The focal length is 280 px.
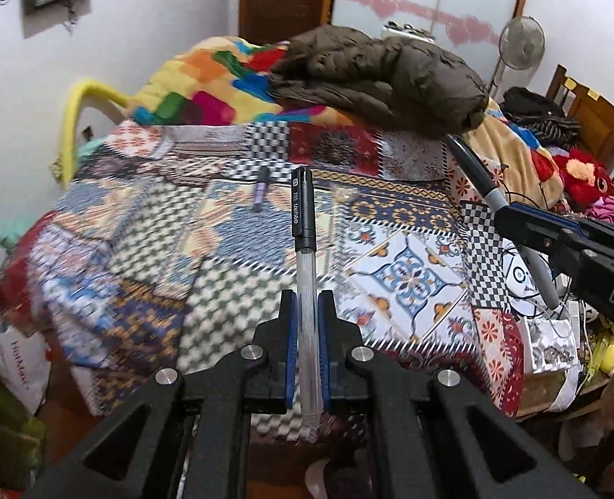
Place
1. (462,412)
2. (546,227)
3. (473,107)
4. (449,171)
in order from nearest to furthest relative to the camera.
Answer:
(462,412)
(546,227)
(473,107)
(449,171)

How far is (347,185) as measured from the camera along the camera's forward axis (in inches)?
19.39

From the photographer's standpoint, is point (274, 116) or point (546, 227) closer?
point (546, 227)

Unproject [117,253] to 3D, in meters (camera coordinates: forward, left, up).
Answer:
(0.367, 0.299, -0.011)

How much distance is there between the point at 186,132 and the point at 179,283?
1.519 ft

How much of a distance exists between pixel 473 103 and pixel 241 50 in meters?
0.84

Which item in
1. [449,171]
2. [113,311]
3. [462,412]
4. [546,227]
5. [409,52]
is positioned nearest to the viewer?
[462,412]

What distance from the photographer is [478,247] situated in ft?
1.67

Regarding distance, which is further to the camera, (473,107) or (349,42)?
(349,42)

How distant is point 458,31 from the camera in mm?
1416

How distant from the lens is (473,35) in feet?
4.60

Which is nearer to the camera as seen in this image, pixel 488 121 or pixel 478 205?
pixel 478 205

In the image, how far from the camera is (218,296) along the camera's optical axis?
348mm

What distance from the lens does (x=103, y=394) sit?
1.010ft

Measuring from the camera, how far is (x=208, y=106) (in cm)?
63.0

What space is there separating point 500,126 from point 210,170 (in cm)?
78.3

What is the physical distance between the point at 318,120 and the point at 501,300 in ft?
1.77

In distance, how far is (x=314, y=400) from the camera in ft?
0.37

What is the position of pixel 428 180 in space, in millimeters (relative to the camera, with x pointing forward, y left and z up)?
(567, -272, 151)

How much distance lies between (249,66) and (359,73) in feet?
1.52

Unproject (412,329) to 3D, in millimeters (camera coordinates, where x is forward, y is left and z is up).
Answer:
(339, -138, -107)

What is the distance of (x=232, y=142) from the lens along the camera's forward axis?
61.2 cm

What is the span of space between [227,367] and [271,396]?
1.5 centimetres
